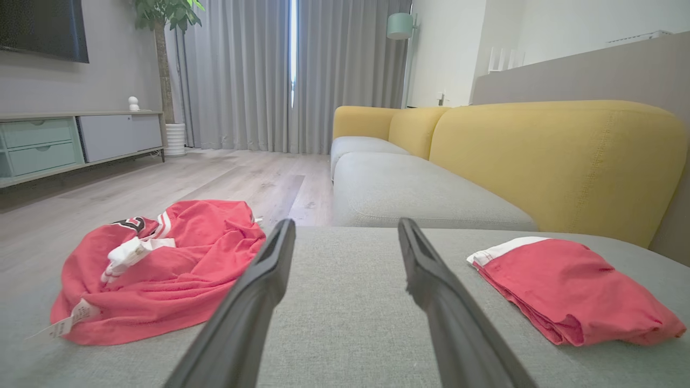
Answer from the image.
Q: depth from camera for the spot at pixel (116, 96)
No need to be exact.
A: roughly 94 in
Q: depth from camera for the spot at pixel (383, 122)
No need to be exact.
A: roughly 111 in
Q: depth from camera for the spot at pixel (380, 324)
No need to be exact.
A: roughly 11 in
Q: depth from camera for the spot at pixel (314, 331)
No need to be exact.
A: roughly 10 in
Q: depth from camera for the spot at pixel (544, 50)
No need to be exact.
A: roughly 59 in
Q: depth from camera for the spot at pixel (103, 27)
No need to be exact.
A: roughly 85 in
